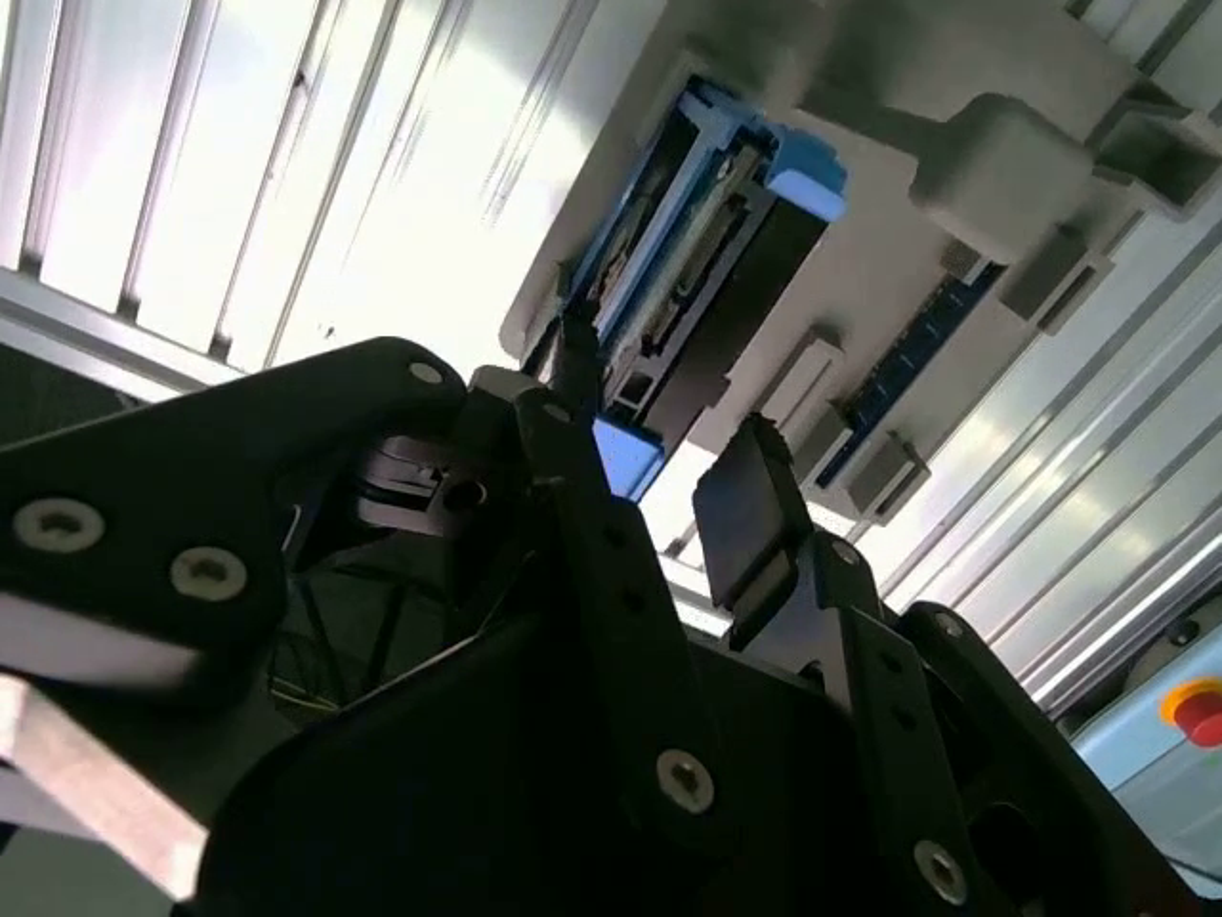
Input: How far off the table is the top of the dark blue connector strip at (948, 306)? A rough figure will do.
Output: 1 inch
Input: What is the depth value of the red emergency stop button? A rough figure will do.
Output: 16 inches
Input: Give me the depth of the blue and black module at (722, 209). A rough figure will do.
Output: 6 inches
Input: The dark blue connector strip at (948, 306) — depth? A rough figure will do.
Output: 12 inches
